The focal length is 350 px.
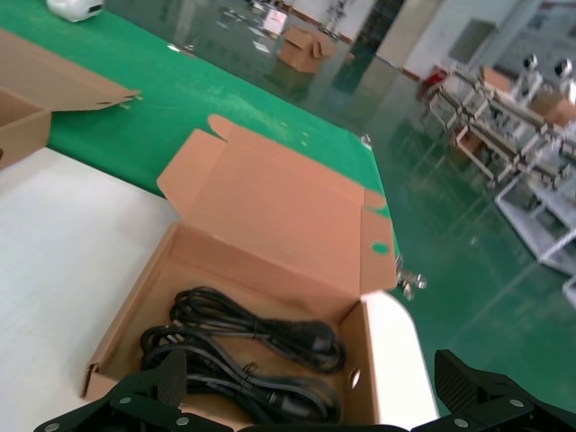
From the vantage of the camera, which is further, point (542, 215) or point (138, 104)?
point (542, 215)

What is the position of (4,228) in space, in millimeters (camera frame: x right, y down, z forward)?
(-292, 11, 356)

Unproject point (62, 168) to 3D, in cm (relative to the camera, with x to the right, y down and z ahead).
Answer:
(-29.5, -6.3, 45.4)

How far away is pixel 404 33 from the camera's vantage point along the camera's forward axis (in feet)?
20.192

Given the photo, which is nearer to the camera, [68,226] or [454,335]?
[68,226]

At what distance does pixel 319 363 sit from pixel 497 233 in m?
3.726

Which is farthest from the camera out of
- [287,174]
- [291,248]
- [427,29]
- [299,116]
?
[427,29]

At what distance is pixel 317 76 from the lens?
4.729 m

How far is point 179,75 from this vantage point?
2.673 feet

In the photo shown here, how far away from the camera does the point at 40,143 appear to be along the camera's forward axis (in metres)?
0.458

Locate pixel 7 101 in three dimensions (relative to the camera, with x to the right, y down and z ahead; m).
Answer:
(-0.360, -0.148, 0.445)

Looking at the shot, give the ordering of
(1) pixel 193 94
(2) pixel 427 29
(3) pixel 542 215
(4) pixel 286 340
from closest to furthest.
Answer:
(4) pixel 286 340, (1) pixel 193 94, (3) pixel 542 215, (2) pixel 427 29

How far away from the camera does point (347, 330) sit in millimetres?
434

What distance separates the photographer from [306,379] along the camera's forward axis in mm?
351

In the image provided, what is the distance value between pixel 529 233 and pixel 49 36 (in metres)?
4.108

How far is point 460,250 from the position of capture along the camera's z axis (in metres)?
2.916

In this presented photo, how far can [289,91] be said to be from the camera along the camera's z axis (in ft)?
12.791

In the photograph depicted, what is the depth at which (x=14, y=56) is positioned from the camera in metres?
0.563

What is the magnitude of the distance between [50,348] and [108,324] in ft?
0.160

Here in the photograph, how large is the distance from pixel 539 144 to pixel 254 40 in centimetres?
383.0

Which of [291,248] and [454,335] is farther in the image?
[454,335]

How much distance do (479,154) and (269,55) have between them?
313.0cm

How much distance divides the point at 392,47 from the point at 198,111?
6.551m
